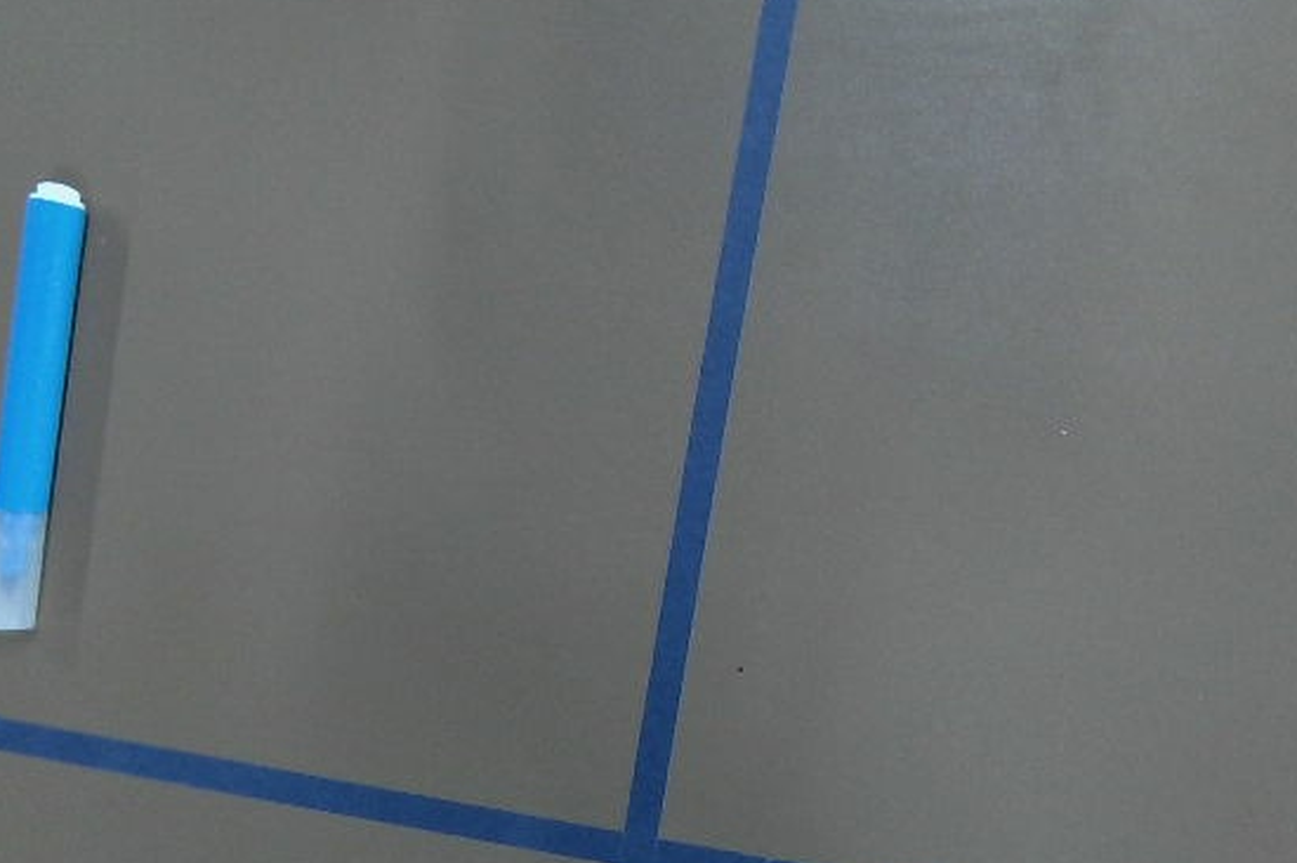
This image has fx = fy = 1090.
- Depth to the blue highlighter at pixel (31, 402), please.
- 31.8 centimeters
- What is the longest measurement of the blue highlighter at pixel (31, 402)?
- 13.4 centimeters
